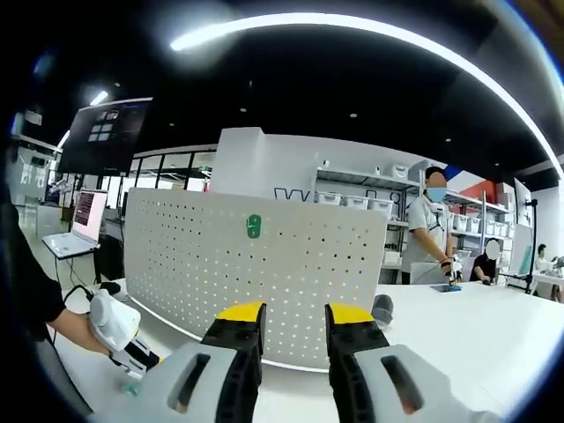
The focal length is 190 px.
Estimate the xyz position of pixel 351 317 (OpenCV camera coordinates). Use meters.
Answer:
(0.030, 0.051, 0.080)

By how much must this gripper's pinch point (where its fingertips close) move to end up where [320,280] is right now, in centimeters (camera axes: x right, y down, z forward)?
(4.3, 6.3, 19.7)

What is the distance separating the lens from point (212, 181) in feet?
9.300

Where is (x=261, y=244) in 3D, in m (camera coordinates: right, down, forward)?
(-0.055, 0.054, 0.344)

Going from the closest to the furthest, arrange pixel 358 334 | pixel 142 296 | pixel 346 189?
pixel 358 334 < pixel 142 296 < pixel 346 189

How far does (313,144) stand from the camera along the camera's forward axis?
288.3 cm

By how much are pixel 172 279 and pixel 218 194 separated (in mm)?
249

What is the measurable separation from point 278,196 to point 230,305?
2.590 metres

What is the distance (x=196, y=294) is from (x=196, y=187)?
12.693 ft

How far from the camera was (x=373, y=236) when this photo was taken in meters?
0.314

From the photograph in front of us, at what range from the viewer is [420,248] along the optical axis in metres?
1.153

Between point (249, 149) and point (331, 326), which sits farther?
point (249, 149)

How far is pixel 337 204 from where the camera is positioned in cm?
217.9

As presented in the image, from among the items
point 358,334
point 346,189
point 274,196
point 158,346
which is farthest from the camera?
point 274,196

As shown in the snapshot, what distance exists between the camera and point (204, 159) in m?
3.712

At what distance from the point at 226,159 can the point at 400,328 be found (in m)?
3.065

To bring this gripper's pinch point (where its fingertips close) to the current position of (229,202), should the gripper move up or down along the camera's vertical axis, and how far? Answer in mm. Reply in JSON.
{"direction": "up", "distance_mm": 82}

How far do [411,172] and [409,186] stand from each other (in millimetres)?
257

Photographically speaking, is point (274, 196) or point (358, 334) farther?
point (274, 196)

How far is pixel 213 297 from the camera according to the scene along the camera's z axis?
355 mm

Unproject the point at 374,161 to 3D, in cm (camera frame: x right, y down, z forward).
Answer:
(134.2, -87.3, 272.0)

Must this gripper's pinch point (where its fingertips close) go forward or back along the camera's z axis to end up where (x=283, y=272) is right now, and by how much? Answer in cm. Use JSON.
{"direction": "forward", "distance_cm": 20.8}

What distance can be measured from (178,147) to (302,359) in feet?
16.162

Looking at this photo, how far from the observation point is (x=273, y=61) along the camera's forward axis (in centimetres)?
170.9

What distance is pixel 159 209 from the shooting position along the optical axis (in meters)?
0.392

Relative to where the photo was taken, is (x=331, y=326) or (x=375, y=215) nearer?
(x=331, y=326)

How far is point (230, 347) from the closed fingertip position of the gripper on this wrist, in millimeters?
79
